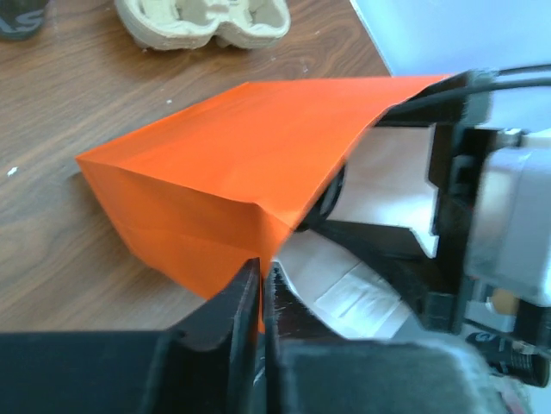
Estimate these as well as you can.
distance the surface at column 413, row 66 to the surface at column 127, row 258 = 678 millimetres
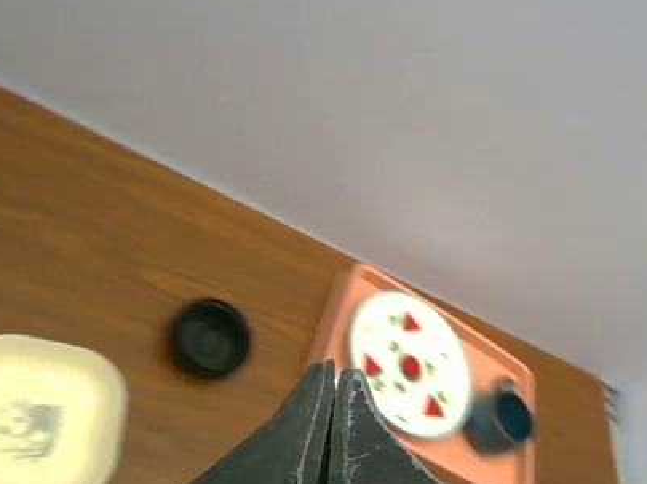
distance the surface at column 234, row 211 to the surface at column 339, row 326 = 205 millimetres
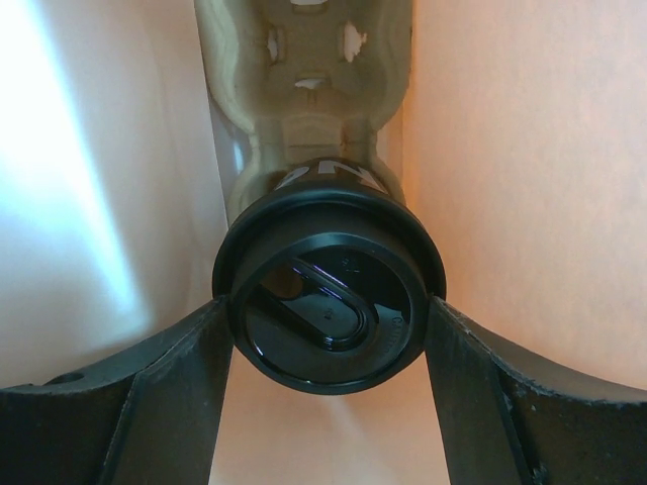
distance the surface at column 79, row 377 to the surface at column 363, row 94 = 163 millimetres
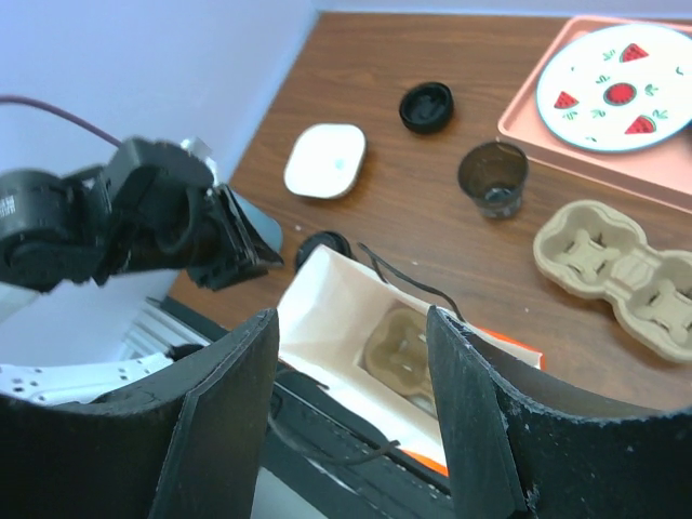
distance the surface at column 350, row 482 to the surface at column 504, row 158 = 486 millimetres
